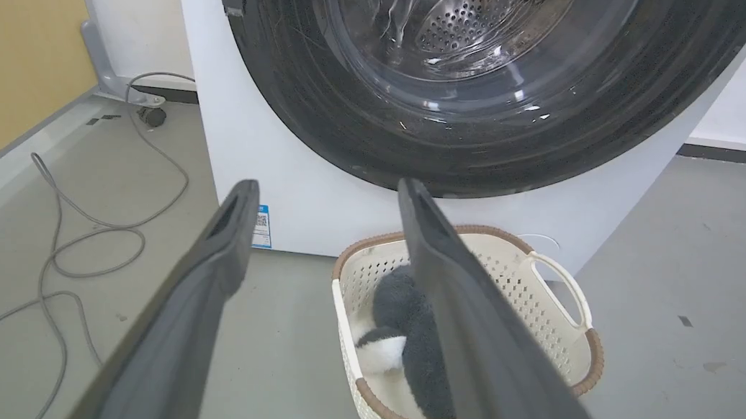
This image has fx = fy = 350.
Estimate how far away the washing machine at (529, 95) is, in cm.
41.9
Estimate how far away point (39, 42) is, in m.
0.79
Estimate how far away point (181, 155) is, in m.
0.89
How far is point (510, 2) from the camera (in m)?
0.39
